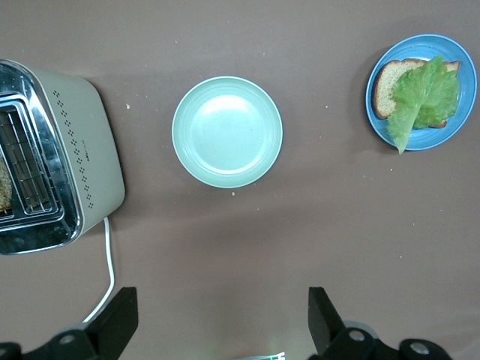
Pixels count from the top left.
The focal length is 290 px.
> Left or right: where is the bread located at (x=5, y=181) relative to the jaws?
Left for the bread located at (x=5, y=181).
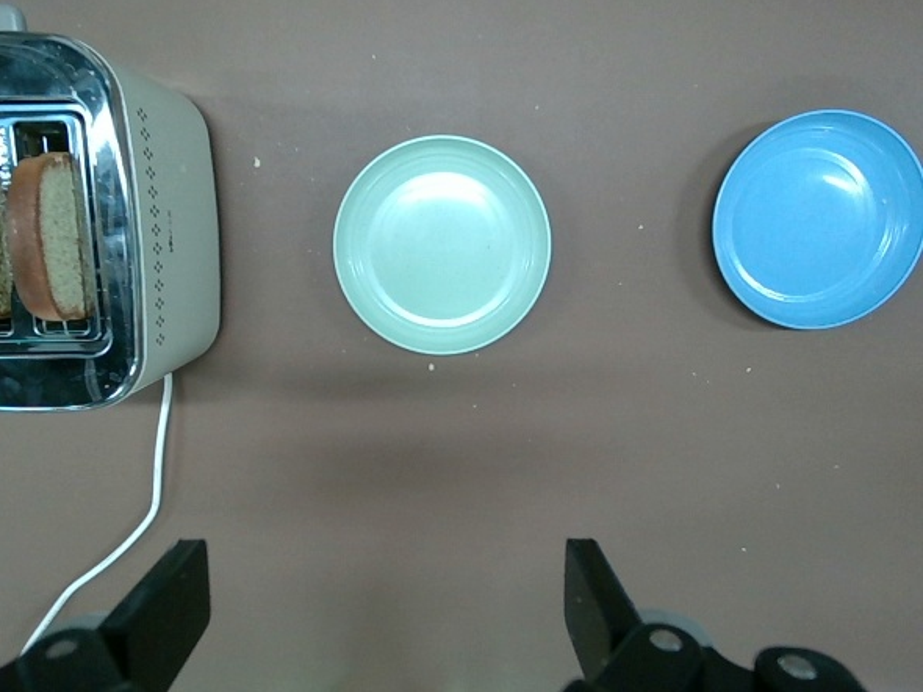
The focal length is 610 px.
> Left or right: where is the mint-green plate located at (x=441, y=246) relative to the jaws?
Right for the mint-green plate located at (x=441, y=246).
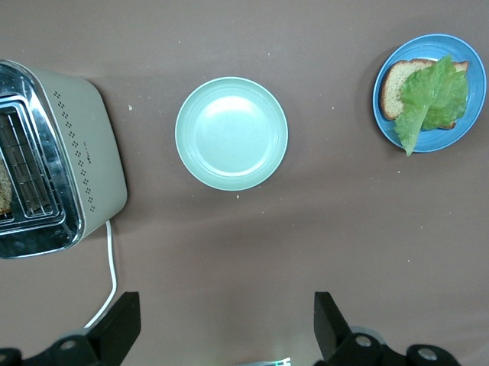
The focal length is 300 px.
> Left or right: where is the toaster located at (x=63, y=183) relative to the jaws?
Left for the toaster located at (x=63, y=183).
